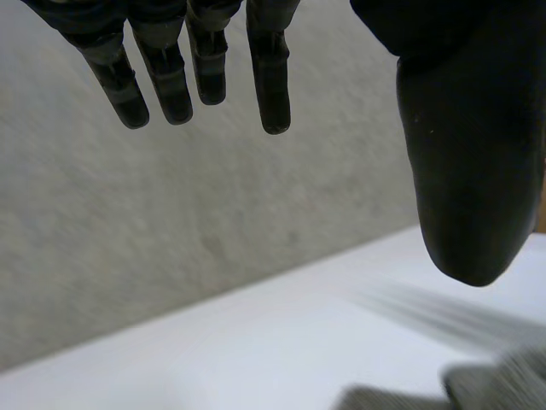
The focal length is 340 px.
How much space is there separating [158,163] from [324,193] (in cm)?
37.4

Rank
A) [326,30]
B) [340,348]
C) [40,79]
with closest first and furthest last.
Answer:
1. [340,348]
2. [40,79]
3. [326,30]

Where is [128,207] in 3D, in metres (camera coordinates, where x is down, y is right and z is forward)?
(-0.001, -0.253, 0.581)

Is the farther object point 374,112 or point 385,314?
point 374,112

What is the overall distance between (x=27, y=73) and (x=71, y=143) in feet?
0.374

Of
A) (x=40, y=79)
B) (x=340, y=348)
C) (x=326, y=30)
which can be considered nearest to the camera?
(x=340, y=348)

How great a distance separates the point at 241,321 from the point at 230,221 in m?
0.203

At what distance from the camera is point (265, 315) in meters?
0.560

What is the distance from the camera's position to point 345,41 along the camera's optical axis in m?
0.780

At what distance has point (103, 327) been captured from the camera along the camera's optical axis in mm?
571

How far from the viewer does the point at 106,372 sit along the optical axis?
0.473 m

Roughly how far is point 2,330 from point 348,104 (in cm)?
78.7

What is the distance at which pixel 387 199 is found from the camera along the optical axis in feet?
2.879

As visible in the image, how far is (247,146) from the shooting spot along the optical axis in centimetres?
68.2

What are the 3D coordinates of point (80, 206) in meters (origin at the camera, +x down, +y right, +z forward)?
(-0.003, -0.317, 0.546)

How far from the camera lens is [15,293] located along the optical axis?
20.13 inches

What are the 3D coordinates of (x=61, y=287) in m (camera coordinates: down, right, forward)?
(0.129, -0.344, 0.539)

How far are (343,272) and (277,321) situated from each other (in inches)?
8.36

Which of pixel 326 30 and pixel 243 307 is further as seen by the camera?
pixel 326 30

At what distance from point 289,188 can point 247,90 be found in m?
0.220

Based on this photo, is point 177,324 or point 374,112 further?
point 374,112

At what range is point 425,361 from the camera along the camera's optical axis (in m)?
0.378

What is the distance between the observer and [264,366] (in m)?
0.425
